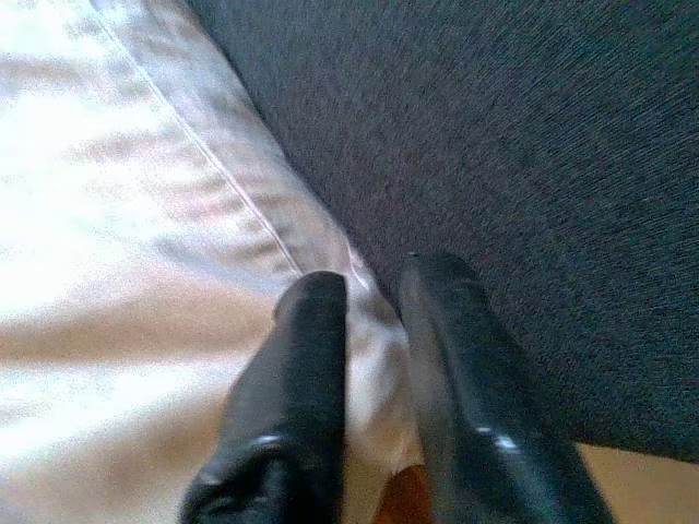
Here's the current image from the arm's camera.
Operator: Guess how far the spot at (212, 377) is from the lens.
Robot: 4.7 inches.
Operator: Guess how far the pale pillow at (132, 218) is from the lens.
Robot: 5.6 inches.
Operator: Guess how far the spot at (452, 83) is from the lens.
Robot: 4.9 inches.
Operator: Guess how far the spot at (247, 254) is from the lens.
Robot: 5.9 inches.
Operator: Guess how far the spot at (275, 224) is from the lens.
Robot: 6.4 inches.
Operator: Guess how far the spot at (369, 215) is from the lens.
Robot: 6.7 inches.
